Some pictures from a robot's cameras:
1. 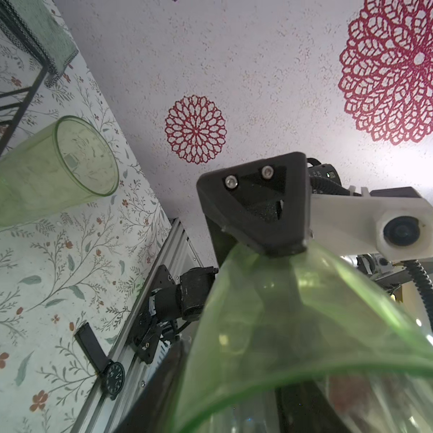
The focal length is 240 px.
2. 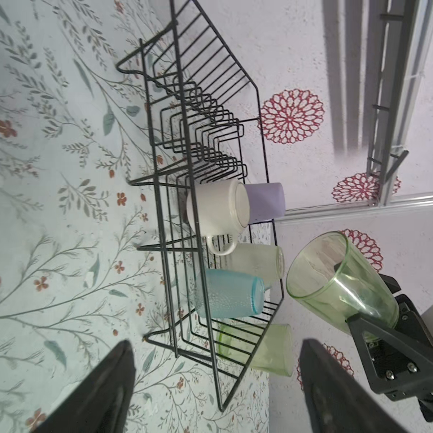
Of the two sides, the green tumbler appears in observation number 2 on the right.
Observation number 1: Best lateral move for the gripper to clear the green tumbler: right.
